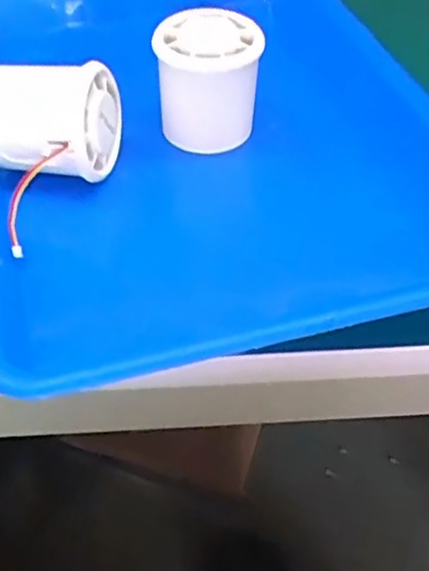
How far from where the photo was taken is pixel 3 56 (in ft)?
1.54

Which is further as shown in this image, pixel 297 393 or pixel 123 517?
pixel 123 517

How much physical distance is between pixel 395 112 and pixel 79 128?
173 millimetres

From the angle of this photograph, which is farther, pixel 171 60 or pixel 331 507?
pixel 331 507

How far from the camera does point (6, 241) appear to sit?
12.33 inches

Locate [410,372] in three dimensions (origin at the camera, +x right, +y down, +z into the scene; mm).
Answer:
(88, 39, 304)

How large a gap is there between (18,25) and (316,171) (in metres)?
0.23

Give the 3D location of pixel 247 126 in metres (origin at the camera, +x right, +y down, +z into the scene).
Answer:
(0.018, -0.089, 0.383)

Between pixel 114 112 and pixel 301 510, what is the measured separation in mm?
722

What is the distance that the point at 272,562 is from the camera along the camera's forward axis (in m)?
0.93

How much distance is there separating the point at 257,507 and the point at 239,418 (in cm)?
65.6

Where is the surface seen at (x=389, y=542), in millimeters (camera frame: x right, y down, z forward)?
(236, 347, 909)

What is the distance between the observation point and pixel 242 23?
357mm

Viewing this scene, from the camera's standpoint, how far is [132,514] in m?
0.94

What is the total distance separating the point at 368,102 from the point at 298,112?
0.129ft

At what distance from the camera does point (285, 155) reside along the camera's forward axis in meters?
0.39

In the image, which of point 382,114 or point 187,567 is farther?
point 187,567

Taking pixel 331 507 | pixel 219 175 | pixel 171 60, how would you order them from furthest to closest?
pixel 331 507 → pixel 219 175 → pixel 171 60

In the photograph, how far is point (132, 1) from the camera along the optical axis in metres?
0.48

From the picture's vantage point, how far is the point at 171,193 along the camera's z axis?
1.269 ft

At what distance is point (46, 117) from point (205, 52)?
0.08 metres

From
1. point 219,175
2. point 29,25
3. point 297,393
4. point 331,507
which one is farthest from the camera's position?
point 331,507

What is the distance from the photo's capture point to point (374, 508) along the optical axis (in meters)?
0.92
